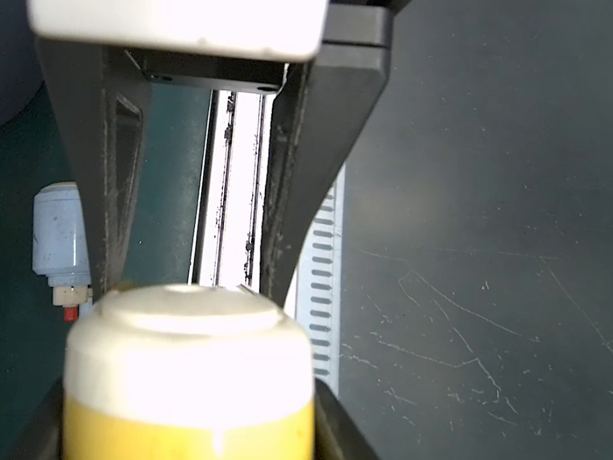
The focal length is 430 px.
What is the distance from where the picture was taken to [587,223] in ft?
1.622

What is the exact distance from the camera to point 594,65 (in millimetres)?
525

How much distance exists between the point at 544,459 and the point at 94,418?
0.463 m

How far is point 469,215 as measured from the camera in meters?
0.462

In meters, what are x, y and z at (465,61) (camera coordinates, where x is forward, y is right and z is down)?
(0.485, 0.157, -0.166)

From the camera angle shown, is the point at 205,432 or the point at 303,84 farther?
the point at 303,84

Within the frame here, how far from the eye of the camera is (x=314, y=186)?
0.115 m

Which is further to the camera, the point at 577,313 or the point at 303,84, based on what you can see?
the point at 577,313

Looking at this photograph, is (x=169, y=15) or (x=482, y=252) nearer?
(x=169, y=15)

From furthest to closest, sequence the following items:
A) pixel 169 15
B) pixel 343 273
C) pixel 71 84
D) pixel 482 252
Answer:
1. pixel 482 252
2. pixel 343 273
3. pixel 71 84
4. pixel 169 15

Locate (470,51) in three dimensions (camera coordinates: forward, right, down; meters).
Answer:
(0.489, 0.163, -0.176)

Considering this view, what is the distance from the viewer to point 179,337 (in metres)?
0.070

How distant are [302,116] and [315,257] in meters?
0.314

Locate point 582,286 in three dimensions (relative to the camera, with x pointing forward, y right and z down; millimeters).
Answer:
(483, 235, 41)

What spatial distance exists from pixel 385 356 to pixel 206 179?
0.694ft

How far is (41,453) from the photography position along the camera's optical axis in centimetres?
6.4

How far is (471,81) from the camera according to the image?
48.4cm

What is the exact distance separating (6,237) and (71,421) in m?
0.354

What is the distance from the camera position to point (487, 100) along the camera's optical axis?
0.486 m

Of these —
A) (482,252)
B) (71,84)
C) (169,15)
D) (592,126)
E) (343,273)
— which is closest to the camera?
(169,15)

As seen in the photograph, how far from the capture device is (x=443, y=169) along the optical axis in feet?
1.516

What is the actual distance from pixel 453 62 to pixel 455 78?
0.017 m

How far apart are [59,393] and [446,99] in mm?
462
